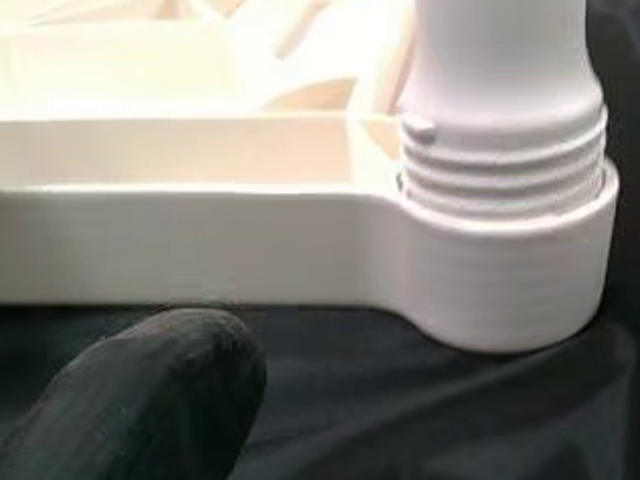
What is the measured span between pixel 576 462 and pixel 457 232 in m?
0.06

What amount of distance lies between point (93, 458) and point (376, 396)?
139 millimetres

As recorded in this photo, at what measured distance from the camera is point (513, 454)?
175mm

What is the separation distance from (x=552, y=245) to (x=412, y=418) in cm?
5.2

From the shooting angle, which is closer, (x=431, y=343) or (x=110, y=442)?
(x=110, y=442)

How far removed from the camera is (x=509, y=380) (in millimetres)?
198

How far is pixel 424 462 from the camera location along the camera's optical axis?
0.18 metres

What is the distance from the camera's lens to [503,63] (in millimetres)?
171

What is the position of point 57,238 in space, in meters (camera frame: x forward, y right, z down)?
(0.231, -0.070, 0.000)

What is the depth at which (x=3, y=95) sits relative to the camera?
0.37 meters

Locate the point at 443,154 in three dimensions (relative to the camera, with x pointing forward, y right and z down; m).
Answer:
(0.181, 0.027, -0.019)

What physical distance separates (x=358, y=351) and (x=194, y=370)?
0.14 metres

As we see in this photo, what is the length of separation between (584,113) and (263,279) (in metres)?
0.10

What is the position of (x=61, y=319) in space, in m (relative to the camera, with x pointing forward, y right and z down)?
(0.244, -0.073, 0.023)

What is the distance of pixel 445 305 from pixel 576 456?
0.160 ft

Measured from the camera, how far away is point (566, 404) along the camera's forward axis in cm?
18.8

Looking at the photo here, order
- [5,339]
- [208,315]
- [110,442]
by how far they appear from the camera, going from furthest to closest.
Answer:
[5,339], [208,315], [110,442]

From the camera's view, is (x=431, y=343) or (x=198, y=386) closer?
(x=198, y=386)

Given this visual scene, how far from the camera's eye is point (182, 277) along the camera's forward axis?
23.4cm

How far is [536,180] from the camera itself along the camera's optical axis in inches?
7.01

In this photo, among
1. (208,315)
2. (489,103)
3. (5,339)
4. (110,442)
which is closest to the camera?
(110,442)

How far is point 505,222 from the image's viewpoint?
0.603 ft

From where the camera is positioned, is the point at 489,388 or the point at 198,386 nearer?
the point at 198,386
